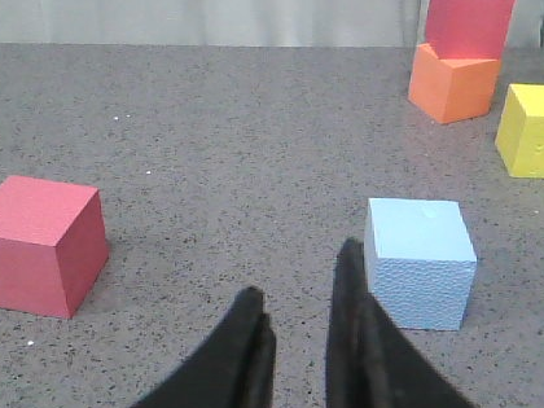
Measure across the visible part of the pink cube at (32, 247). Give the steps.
True size ≈ 8.3 cm
Opposite edges: (23, 310), (42, 180)
Apparent size = √((42 − 23)² + (310 − 180)²) = 131 px
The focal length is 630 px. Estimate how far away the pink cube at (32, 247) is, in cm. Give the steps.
Distance from the camera = focal length × true size ÷ apparent size = 630 × 8.3 ÷ 131 = 39.9 cm
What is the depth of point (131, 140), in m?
0.579
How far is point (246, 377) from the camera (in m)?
0.092
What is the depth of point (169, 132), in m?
0.595
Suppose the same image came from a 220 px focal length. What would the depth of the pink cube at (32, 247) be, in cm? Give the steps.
Distance from the camera = focal length × true size ÷ apparent size = 220 × 8.3 ÷ 131 = 13.9 cm
